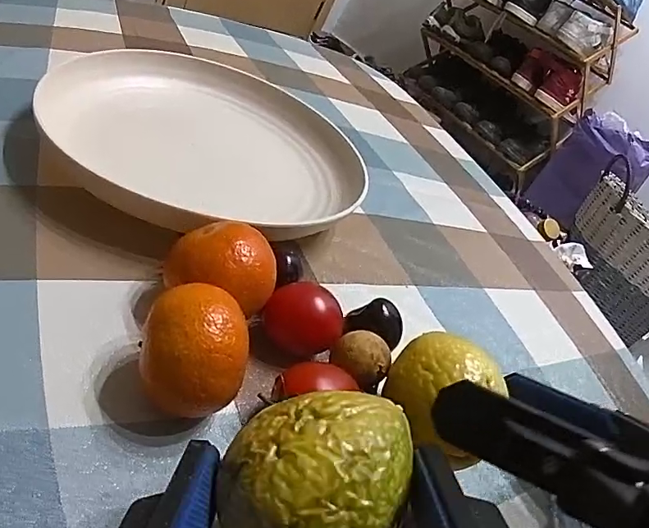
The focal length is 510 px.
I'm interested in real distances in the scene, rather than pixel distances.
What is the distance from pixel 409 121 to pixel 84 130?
378 millimetres

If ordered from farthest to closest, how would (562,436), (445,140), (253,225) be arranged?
(445,140)
(253,225)
(562,436)

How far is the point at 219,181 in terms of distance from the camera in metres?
0.271

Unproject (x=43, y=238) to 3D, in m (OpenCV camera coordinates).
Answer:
(-0.118, -0.014, 0.190)

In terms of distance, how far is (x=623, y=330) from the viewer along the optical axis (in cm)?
111.5

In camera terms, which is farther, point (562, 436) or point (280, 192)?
point (280, 192)

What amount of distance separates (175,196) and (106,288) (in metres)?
0.073

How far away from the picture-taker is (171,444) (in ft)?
0.489

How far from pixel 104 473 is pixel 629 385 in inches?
14.36

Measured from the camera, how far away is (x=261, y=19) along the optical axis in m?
2.426

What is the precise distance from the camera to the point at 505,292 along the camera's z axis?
0.337m

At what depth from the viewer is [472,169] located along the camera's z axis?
20.34 inches

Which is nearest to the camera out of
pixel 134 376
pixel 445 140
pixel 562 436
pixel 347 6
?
pixel 562 436

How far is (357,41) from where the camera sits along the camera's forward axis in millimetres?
2499

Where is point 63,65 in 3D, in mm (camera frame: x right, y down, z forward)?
(-152, -122, 255)

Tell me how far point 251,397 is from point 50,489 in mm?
80

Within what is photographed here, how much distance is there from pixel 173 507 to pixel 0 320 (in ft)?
0.364

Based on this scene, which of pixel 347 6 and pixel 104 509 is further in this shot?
pixel 347 6

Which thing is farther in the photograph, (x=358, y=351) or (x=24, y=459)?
(x=358, y=351)

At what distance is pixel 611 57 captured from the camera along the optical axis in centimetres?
140.0

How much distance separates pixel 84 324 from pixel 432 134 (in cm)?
46.4

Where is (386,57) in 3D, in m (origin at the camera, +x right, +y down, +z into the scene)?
(0.305, -1.034, 2.357)

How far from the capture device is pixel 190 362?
137mm
